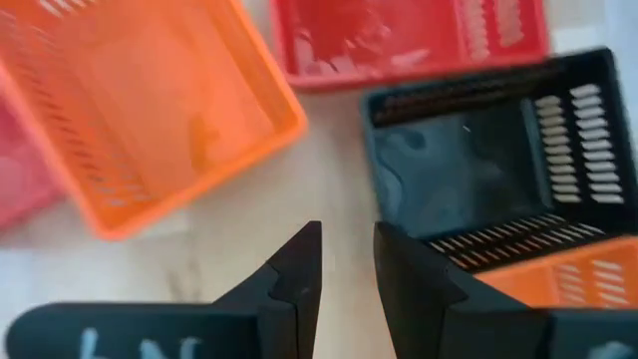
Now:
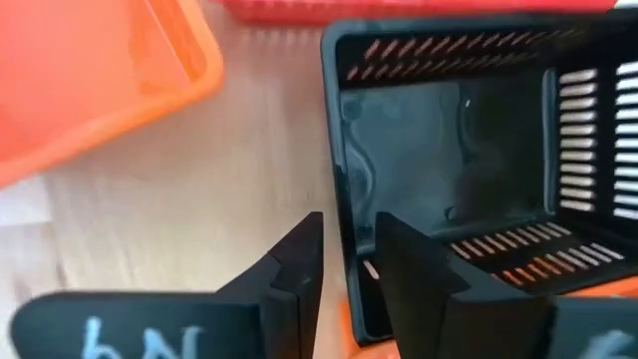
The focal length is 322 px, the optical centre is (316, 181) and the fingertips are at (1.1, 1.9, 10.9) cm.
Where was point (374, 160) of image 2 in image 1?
[402, 176]
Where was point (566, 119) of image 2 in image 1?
[545, 132]
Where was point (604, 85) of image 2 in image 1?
[566, 107]
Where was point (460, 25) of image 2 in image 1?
[447, 81]
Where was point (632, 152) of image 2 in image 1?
[597, 151]
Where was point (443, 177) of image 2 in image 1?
[455, 185]
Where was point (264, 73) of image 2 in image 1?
[327, 123]
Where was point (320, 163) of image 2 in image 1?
[365, 180]
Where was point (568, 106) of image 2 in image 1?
[544, 122]
